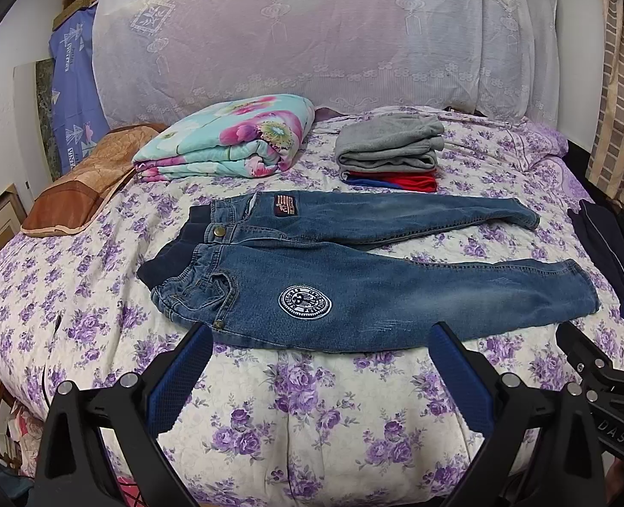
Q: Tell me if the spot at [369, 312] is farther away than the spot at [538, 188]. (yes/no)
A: no
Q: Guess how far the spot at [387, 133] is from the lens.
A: ~50.5 centimetres
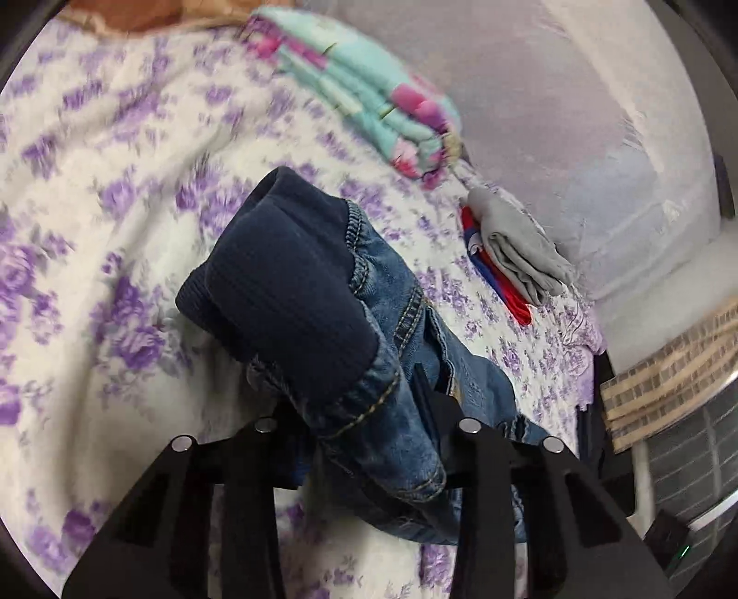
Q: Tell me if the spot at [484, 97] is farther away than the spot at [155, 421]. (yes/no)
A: yes
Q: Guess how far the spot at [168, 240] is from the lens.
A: ~11.2 centimetres
